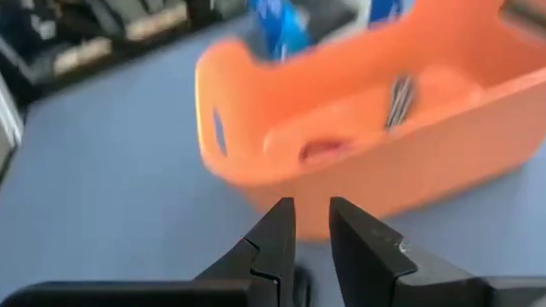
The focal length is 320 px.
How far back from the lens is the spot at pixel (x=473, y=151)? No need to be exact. 204 mm
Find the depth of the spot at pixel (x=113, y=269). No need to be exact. 317 mm
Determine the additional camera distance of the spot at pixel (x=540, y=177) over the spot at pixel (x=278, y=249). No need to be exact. 171 mm
